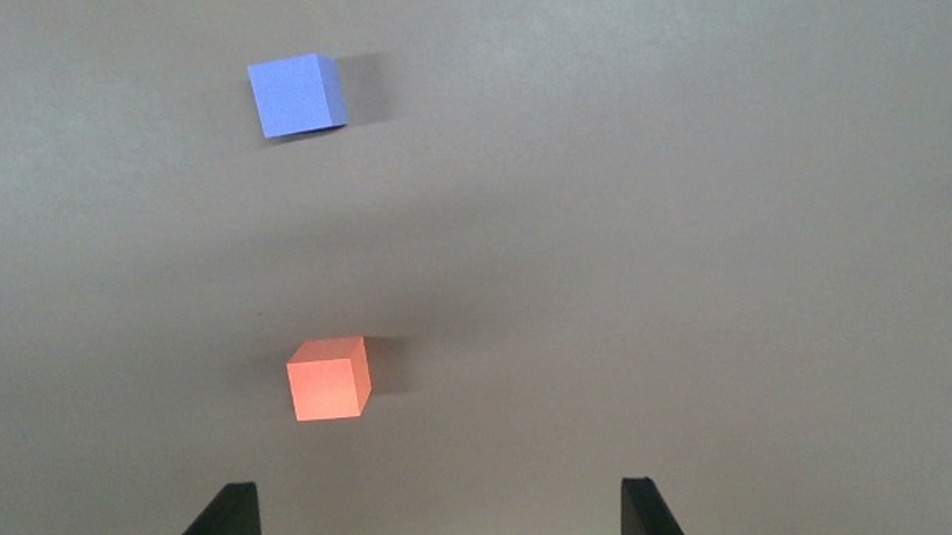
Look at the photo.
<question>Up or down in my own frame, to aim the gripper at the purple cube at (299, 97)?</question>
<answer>up</answer>
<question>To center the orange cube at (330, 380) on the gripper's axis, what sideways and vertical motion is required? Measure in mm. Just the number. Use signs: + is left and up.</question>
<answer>+127, -95</answer>
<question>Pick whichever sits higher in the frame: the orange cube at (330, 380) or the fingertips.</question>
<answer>the orange cube at (330, 380)</answer>
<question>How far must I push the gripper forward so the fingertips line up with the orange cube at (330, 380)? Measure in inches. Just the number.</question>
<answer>16.1</answer>
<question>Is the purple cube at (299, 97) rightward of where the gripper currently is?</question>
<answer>no</answer>
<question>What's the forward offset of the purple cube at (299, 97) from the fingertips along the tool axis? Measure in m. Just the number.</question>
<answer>0.368</answer>
